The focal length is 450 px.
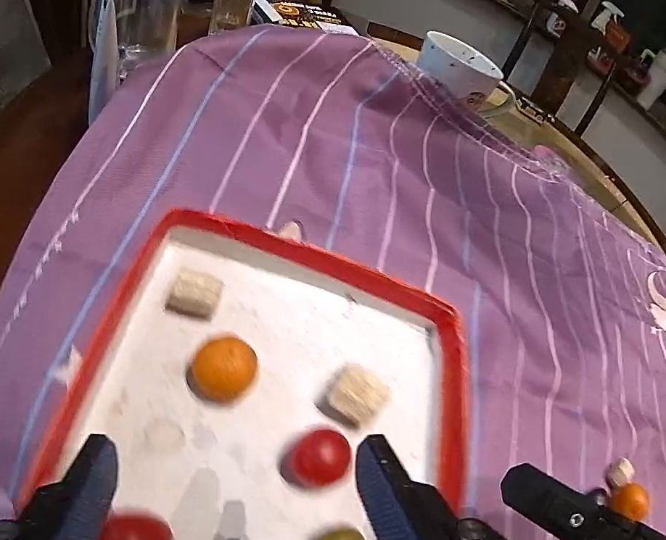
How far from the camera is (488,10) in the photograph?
4.382 ft

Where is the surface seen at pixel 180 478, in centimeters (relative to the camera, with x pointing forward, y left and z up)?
(19.2, 7.2, -10.2)

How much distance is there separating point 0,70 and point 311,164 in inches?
19.48

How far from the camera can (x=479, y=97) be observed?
0.478m

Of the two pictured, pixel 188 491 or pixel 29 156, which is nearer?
pixel 188 491

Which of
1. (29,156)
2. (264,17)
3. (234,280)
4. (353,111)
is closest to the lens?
(234,280)

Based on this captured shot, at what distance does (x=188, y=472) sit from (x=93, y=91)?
0.307 meters

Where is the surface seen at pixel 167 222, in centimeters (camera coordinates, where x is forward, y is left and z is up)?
(25.6, 9.9, 3.0)

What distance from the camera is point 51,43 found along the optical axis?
0.611 metres

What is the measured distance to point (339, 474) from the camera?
0.205m

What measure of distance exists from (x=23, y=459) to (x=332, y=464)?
161 mm

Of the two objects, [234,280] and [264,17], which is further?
[264,17]

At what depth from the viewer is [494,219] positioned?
442 mm

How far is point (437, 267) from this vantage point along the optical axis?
1.140ft

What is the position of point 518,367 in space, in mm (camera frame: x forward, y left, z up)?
(318, -146, -69)

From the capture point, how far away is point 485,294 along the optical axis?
35.3cm

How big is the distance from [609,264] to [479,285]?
30.4 cm

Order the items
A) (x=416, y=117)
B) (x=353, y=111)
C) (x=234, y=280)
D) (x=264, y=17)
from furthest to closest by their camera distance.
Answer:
(x=264, y=17) → (x=416, y=117) → (x=353, y=111) → (x=234, y=280)

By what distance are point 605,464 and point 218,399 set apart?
0.332 meters

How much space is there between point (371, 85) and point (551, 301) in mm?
277

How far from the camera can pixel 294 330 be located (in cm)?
27.0

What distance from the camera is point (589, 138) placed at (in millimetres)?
1469

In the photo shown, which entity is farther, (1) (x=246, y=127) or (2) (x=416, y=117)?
(2) (x=416, y=117)
